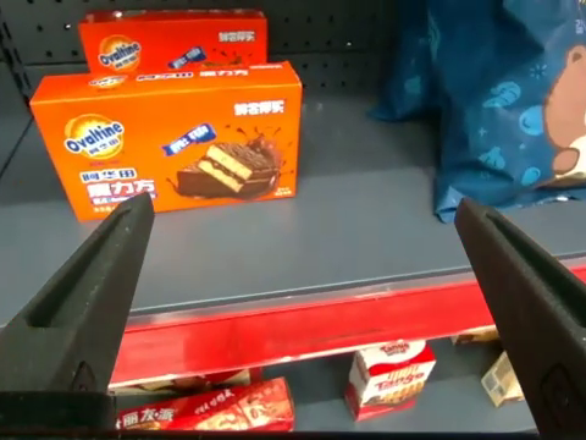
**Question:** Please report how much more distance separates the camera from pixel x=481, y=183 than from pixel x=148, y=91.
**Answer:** Relative to the camera, pixel x=481, y=183 is deeper than pixel x=148, y=91 by 2.8 in.

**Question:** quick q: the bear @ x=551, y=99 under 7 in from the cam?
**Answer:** No

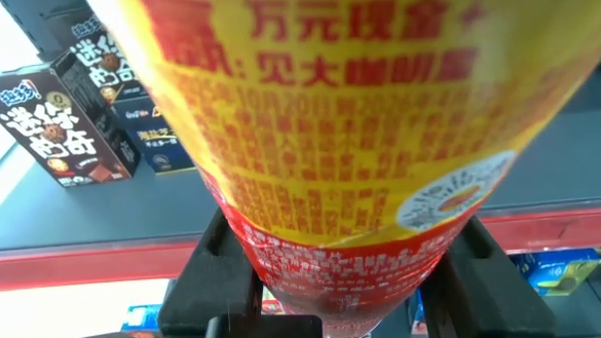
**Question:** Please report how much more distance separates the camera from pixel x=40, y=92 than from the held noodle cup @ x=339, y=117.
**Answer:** Relative to the camera, pixel x=40, y=92 is deeper than the held noodle cup @ x=339, y=117 by 11.3 in.

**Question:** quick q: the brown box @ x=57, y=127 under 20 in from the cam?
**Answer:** Yes

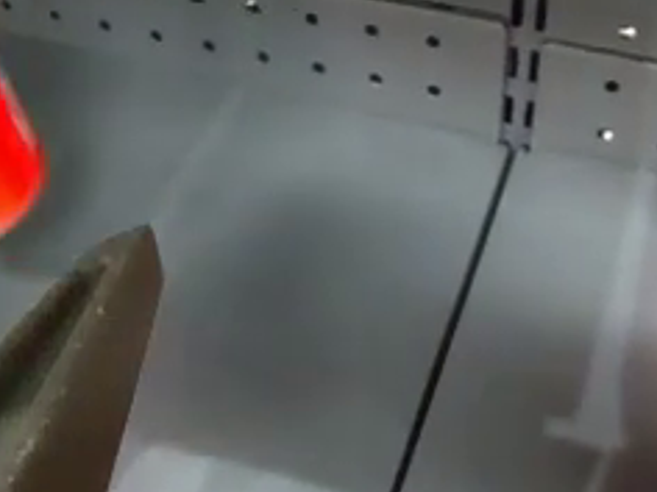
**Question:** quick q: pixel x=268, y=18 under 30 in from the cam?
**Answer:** Yes

